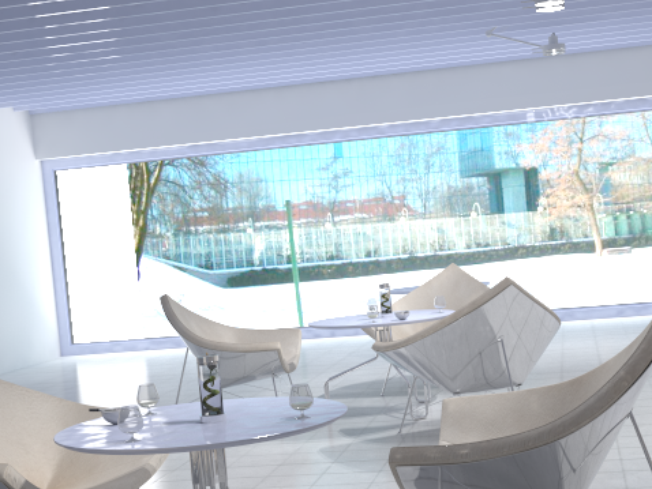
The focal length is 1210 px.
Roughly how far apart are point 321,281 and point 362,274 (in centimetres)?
47

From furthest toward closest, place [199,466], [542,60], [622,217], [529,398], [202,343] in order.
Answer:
[622,217]
[542,60]
[202,343]
[529,398]
[199,466]

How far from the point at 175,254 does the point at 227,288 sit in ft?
2.35

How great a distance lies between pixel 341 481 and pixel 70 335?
7845 millimetres

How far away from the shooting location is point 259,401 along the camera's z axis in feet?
12.1

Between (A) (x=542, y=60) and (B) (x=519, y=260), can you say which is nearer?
(A) (x=542, y=60)

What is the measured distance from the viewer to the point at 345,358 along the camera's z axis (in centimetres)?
970

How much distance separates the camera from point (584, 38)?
34.1ft

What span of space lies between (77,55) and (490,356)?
4.72 meters

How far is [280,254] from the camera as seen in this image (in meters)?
13.5

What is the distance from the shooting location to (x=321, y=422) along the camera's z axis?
3170 millimetres

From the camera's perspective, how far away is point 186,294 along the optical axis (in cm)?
1377

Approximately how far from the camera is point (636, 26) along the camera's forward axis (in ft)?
32.7

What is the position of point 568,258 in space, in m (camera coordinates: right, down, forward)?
(2.59, 0.15, 12.93)

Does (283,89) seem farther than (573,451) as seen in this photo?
Yes

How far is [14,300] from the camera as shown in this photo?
11.4 m

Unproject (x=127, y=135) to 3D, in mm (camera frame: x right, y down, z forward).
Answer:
(-1951, -1067, 11984)

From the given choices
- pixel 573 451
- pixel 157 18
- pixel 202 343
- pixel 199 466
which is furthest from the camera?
pixel 157 18

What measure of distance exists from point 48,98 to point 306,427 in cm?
881

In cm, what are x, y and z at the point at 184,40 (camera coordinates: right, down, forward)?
(-99, -143, 857)

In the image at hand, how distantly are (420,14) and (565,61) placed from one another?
3.00m

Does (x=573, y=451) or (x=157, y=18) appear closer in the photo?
(x=573, y=451)

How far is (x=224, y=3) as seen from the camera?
739 cm
